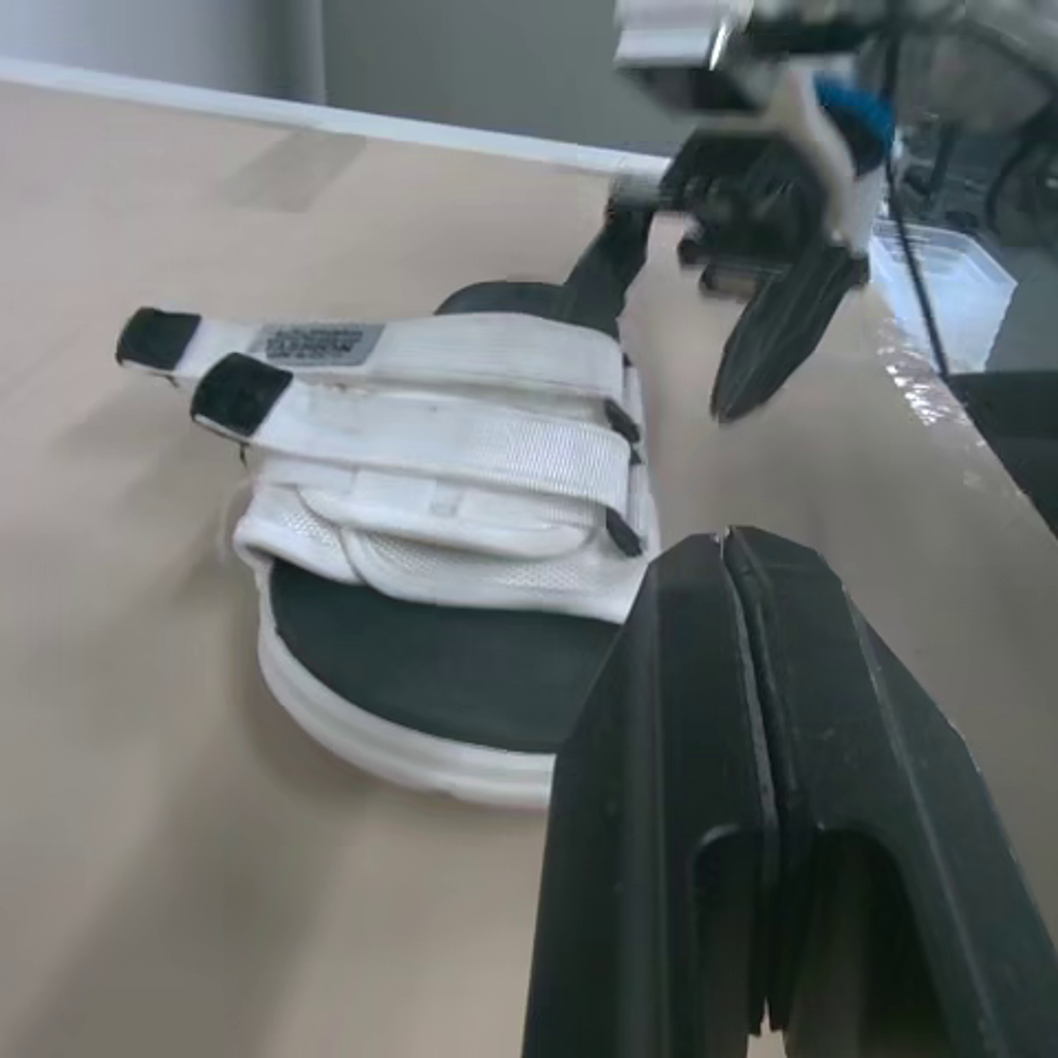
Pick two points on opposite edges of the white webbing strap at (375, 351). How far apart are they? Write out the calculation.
Physical span ~ 14.1 cm
Edges: (120, 342), (622, 360)
Apparent span = sqrt((622 - 120)**2 + (360 - 342)**2) = 502 px
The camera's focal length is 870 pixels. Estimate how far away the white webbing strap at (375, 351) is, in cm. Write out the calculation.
Depth = focal length * physical span / apparent span = 870 * 14.1 / 502 = 24.4 cm
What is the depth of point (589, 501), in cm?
20.9
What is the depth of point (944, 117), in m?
0.339
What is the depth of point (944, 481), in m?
0.354
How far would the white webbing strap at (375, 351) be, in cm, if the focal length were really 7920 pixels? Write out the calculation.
Depth = focal length * physical span / apparent span = 7920 * 14.1 / 502 = 222.5 cm
